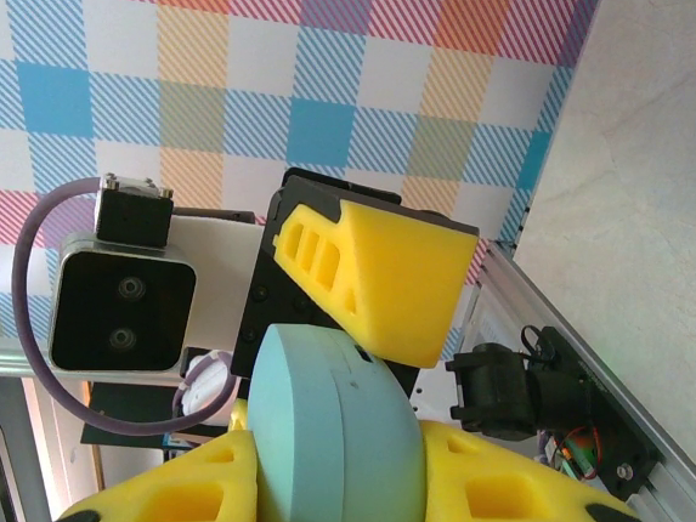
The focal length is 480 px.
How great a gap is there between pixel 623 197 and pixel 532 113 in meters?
0.245

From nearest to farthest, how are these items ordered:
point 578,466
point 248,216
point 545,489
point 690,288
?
1. point 545,489
2. point 248,216
3. point 690,288
4. point 578,466

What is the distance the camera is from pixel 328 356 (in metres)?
0.088

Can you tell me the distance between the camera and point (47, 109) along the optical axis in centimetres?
61.5

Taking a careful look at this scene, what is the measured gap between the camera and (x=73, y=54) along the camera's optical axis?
1.932 feet

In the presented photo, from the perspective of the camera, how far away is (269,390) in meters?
0.088

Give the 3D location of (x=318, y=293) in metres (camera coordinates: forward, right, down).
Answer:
(0.115, -0.007, 0.008)

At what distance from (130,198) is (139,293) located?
31 mm

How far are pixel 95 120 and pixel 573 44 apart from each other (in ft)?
2.128

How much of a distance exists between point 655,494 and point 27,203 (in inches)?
32.43

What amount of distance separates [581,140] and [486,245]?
9.61 inches

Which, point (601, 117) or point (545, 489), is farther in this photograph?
point (601, 117)

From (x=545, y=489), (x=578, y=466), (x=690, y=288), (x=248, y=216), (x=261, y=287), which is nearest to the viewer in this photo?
(x=545, y=489)

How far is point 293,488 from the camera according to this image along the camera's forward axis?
69mm

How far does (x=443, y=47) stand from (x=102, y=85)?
1.469 ft

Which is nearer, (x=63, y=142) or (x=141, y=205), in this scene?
(x=141, y=205)

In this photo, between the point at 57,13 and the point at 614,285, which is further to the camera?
the point at 57,13

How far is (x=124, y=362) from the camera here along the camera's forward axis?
154 mm

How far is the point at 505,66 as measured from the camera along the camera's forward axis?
25.79 inches

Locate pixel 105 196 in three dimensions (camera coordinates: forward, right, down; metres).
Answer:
(0.148, -0.077, -0.021)

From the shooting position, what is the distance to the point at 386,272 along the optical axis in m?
0.101

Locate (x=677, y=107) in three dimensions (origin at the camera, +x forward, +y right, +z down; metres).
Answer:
(0.437, 0.293, -0.137)

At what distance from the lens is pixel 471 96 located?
668mm
